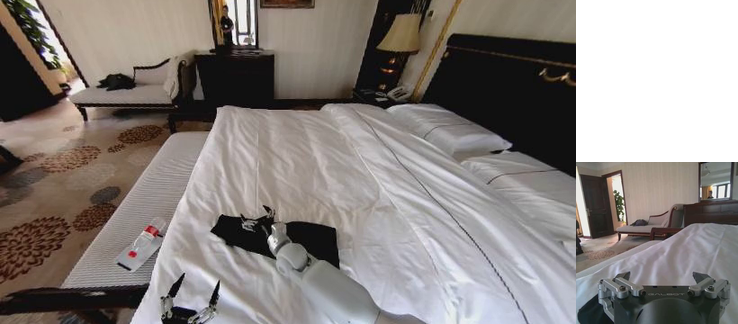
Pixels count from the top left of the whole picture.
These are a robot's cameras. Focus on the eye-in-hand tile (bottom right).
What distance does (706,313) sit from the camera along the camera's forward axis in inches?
3.84

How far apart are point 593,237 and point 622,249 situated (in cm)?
189.1

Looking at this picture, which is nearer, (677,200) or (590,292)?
(590,292)

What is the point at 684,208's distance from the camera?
117.13 inches

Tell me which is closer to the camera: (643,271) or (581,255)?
(643,271)

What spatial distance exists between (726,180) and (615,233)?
3.837m

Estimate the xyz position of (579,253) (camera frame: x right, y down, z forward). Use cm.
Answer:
(-167.3, 23.0, 281.6)

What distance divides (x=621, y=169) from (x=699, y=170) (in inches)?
96.12

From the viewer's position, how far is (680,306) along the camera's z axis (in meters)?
0.096

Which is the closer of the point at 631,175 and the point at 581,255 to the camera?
the point at 581,255

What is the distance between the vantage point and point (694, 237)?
0.849 m

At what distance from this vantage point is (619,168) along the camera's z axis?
4.120 m

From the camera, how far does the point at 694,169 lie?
10.212ft

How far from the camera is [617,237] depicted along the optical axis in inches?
167.71

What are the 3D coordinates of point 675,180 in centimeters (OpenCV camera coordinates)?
(47.2, -159.3, 339.7)

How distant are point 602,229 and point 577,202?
107.8 cm

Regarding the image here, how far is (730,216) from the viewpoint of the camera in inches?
101.18

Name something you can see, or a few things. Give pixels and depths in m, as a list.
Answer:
- black T-shirt [591, 312]: 0.256 m
